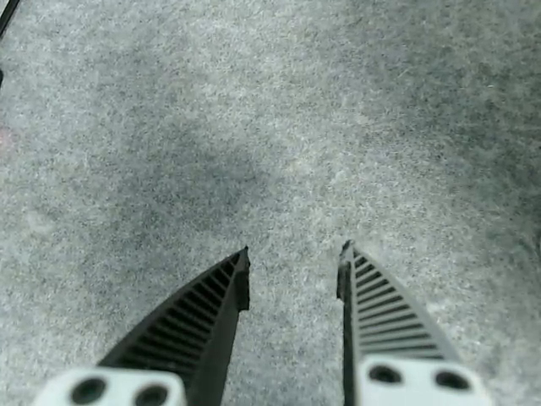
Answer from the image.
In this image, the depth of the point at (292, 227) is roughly 0.204 meters.
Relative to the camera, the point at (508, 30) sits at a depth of 0.191 meters.
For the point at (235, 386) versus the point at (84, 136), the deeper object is the point at (84, 136).
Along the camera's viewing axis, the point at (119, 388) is 0.071 meters out.
